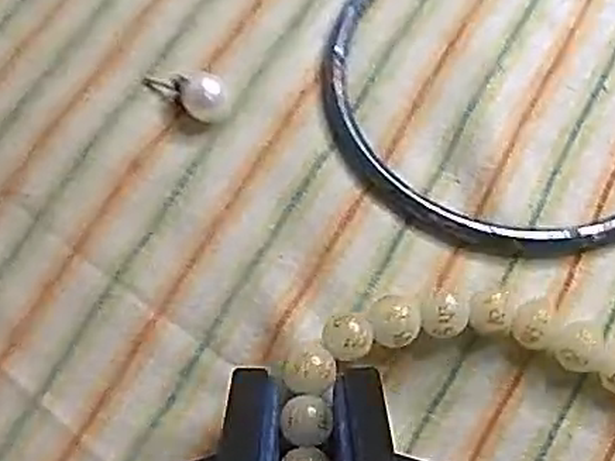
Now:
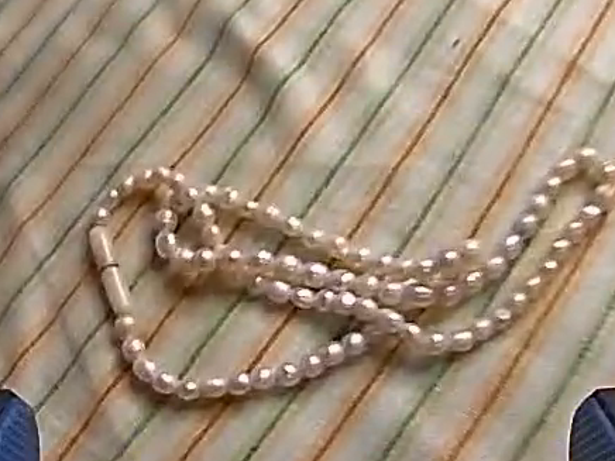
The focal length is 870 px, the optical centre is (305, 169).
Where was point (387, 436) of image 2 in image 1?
out of view
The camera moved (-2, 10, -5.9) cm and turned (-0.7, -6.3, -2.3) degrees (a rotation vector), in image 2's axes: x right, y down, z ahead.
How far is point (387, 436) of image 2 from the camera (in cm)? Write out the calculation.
Match in image 1: out of view, so can't triangulate
Estimated depth ≈ 13.6 cm
